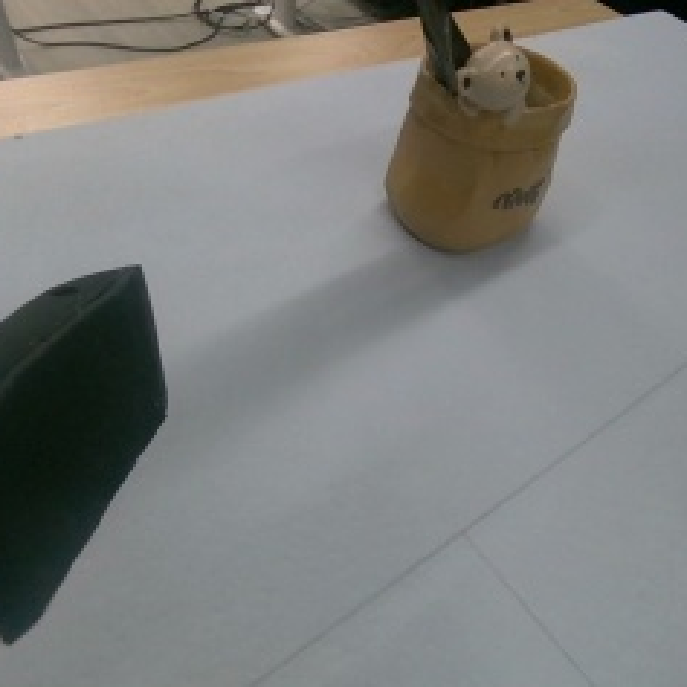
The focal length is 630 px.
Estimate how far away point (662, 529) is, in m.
0.234
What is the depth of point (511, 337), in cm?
28.8
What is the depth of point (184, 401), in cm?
23.4
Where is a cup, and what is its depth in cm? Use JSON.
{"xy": [468, 181], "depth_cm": 28.7}
